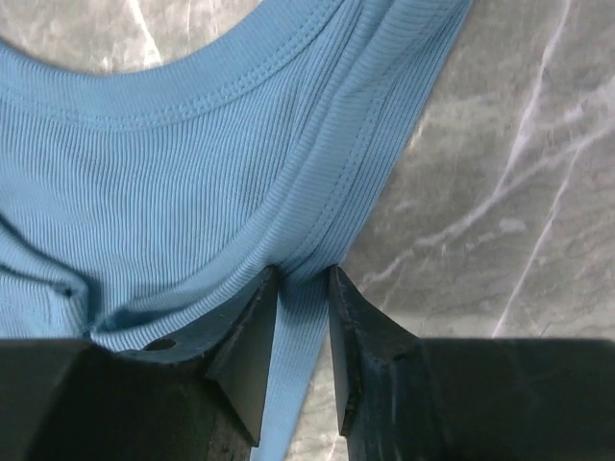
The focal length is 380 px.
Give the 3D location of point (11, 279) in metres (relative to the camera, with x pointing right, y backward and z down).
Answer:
(-0.132, -0.162, 0.022)

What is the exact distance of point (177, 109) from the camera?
0.13m

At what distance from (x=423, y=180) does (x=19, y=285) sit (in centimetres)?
17.4

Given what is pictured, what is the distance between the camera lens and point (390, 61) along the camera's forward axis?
0.391ft

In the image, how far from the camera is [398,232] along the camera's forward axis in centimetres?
14.2

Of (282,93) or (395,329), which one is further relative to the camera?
(282,93)

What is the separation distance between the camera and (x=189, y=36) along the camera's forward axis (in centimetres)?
12.6

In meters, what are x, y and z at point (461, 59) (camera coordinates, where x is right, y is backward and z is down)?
(0.046, -0.118, -0.054)

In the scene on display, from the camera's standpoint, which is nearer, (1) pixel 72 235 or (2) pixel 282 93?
(2) pixel 282 93

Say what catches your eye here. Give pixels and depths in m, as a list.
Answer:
- strap (293,365): 0.166 m

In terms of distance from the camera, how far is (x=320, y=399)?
6.90 inches

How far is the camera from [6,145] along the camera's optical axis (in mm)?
143

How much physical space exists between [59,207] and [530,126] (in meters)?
0.18

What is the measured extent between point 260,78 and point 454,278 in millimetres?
102

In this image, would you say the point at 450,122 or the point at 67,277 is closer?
the point at 450,122

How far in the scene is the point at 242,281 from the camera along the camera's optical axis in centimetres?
15.0

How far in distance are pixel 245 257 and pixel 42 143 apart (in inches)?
3.47

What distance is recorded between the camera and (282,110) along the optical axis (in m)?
0.13
